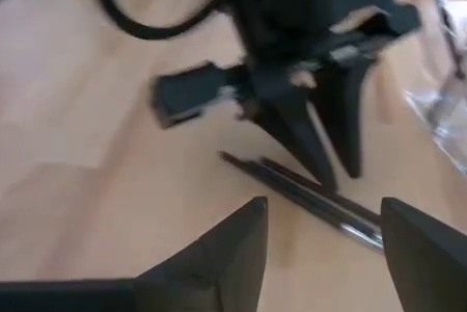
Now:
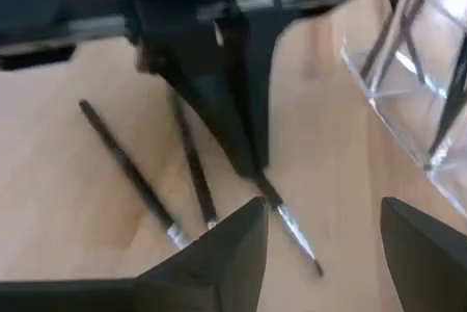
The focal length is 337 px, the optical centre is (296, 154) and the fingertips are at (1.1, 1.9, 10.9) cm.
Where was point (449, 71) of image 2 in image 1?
out of view
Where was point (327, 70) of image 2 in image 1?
[397, 116]
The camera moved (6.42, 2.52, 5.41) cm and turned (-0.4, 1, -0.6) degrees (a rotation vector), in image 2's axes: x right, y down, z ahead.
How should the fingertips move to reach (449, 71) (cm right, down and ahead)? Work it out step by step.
In image 1: out of view, so can't triangulate
Depth ≈ 26.5 cm
Right of the camera ≈ 12.2 cm
Down from the camera ≈ -6.6 cm
Offset = (right, down, depth) - fingertips = (12.2, -6.6, 26.5) - (1.1, 1.9, 10.9) = (11.1, -8.5, 15.6) cm
Between the fingers? no
